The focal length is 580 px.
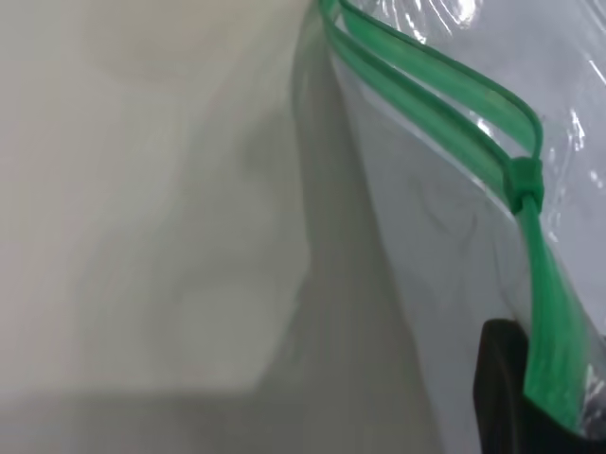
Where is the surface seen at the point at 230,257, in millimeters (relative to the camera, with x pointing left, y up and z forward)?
(29, -9, 214)

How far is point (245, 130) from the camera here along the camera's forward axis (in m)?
0.232

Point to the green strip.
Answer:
(446, 104)

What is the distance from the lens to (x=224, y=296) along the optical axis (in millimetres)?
209

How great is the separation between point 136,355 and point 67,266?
0.125ft

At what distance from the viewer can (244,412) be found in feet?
0.652

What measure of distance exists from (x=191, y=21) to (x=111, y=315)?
0.124 meters

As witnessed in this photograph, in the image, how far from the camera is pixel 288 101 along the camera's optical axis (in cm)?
24.1

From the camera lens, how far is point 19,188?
200 millimetres

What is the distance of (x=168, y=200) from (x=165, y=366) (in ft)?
0.196

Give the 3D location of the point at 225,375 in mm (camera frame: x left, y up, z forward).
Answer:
(29, -49, 200)

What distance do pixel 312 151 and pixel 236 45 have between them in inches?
2.17

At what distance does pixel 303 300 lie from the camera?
21.7 centimetres

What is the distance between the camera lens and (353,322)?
219mm

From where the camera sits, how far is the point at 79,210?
0.203 meters
